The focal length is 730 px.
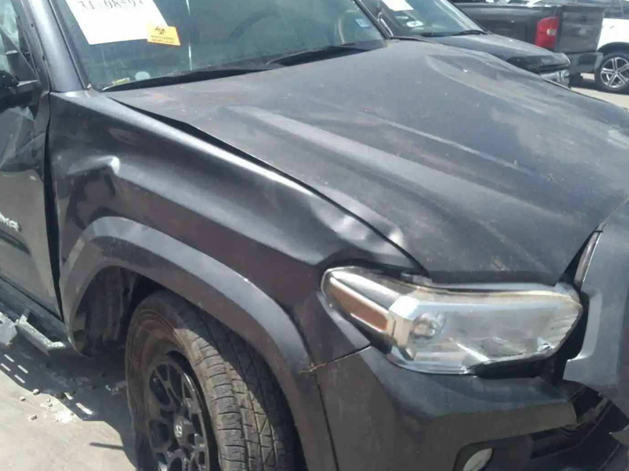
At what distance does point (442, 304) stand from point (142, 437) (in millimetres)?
1354

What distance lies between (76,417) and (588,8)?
32.8 feet

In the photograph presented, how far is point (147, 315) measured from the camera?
2.23m

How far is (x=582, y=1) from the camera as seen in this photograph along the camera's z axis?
14164mm

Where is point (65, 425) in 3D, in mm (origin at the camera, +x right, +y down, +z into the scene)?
(-1048, 799, 3023)

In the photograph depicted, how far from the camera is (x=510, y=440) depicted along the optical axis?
1.73 meters

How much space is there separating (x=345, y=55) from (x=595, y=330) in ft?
5.39

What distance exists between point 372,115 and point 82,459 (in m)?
1.76

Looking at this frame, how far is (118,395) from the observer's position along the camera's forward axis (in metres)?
3.21

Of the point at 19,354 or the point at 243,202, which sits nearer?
the point at 243,202

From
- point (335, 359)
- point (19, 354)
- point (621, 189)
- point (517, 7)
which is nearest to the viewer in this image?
point (335, 359)

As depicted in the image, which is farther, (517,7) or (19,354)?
(517,7)

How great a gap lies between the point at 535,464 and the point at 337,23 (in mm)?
2086

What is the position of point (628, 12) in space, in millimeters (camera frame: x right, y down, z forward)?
(5453, -3879, 12962)

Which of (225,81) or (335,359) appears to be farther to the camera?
(225,81)

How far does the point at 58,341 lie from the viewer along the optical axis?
278 cm

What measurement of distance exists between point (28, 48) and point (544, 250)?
1800 mm

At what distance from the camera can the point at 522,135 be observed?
225cm

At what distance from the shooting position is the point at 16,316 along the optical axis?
3017 mm

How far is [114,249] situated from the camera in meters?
2.14

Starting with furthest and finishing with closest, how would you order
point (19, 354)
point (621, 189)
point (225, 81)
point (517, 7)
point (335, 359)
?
point (517, 7) > point (19, 354) > point (225, 81) > point (621, 189) > point (335, 359)

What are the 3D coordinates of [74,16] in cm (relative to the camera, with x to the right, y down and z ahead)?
(-81, -74, 243)

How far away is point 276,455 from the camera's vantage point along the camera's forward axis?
1.94m
